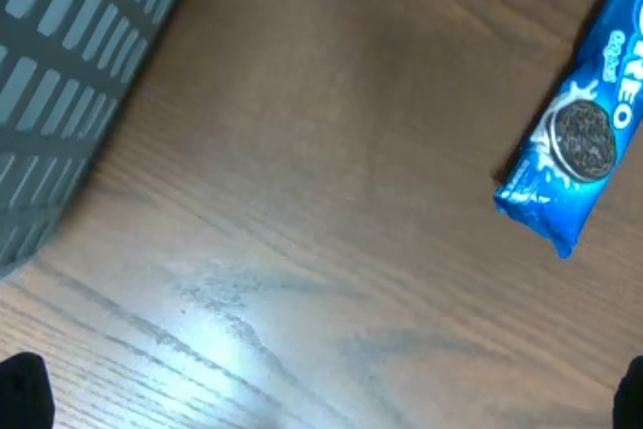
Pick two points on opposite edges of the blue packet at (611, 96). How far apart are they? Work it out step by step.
Actual span ≈ 4.8 cm
Edge pixels: (570, 74), (642, 114)
Span in the image = sqrt((642 - 570)^2 + (114 - 74)^2) = 82 px
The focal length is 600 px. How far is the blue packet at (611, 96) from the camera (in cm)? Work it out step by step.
Depth = focal length * actual span / span in the image = 600 * 4.8 / 82 = 35.1 cm
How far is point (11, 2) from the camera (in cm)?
17.9
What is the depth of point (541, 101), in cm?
37.4
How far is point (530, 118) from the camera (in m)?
0.373
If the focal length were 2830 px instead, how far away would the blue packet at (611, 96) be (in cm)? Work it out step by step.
Depth = focal length * actual span / span in the image = 2830 * 4.8 / 82 = 165.7 cm
